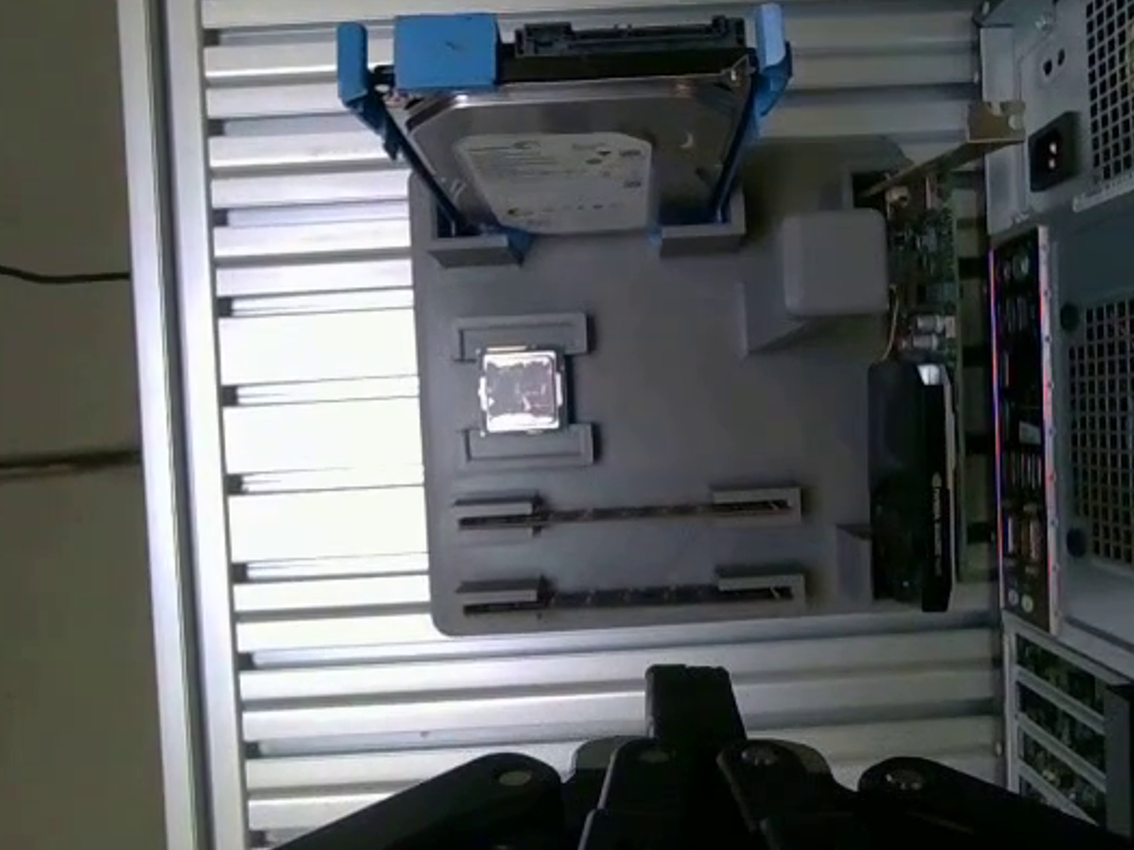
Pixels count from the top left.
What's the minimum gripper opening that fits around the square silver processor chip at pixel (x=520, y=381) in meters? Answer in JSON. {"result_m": 0.035}
